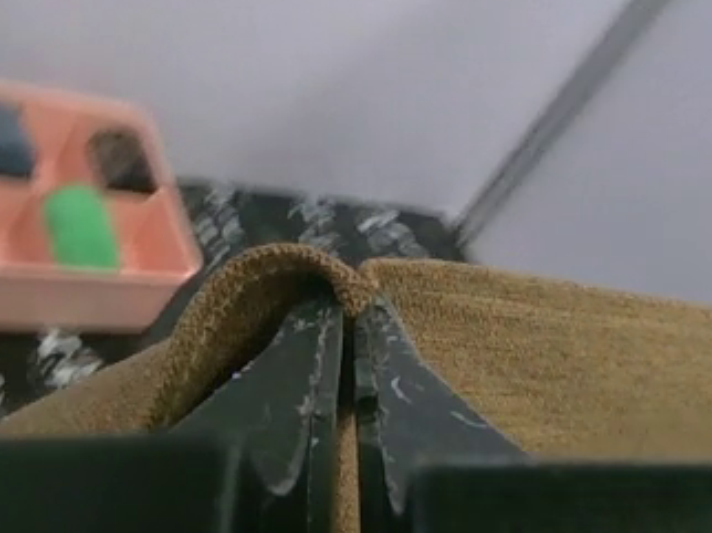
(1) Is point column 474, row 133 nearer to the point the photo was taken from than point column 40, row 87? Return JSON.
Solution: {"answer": false}
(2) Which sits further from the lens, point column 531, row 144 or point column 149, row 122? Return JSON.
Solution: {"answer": "point column 531, row 144"}
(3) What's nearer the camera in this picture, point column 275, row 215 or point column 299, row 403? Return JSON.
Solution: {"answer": "point column 299, row 403"}
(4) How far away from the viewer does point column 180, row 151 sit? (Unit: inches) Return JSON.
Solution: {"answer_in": 37.9}
